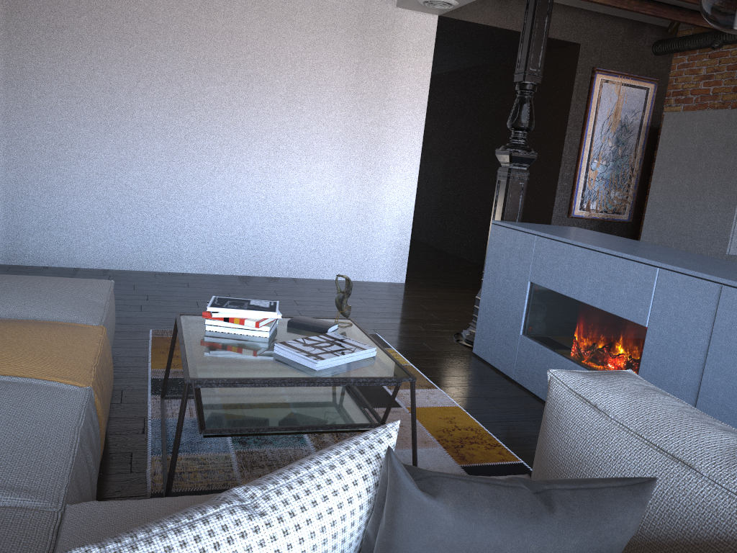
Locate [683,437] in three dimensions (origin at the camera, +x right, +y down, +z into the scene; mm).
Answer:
(625, 311, 1266)

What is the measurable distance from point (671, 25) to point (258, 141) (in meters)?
3.82

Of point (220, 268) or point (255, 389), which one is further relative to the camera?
point (220, 268)

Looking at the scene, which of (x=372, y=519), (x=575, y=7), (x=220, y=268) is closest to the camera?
(x=372, y=519)

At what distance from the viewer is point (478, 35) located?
6277mm

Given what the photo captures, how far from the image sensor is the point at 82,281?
3.14m

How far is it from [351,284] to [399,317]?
80.9 inches

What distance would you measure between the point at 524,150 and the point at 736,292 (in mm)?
1953

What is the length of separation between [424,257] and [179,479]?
6.00 metres

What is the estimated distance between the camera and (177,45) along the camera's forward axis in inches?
197

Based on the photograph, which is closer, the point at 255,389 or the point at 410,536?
the point at 410,536

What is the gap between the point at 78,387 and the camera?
1.87 m

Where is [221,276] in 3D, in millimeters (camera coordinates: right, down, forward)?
(-1248, -32, 5413)

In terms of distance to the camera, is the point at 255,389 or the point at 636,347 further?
the point at 636,347

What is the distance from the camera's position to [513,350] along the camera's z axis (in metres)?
3.53

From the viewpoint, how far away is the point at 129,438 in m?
2.38

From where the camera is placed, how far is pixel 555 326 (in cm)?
321

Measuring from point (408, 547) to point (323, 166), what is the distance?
5025mm

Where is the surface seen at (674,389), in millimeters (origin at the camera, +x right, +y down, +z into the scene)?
(1180, 419, 2464)

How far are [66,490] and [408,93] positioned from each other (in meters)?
4.92

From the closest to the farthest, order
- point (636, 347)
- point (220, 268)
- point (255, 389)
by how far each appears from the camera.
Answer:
point (255, 389), point (636, 347), point (220, 268)

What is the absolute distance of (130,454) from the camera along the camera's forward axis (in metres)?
2.26

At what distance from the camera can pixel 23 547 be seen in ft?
3.74
